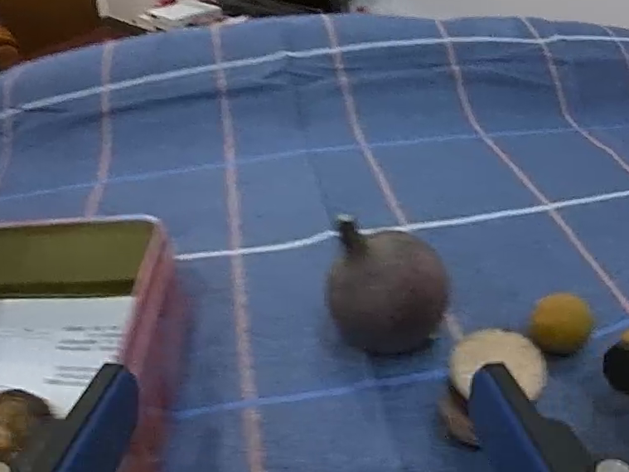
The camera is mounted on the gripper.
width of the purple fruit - 4.6 cm.
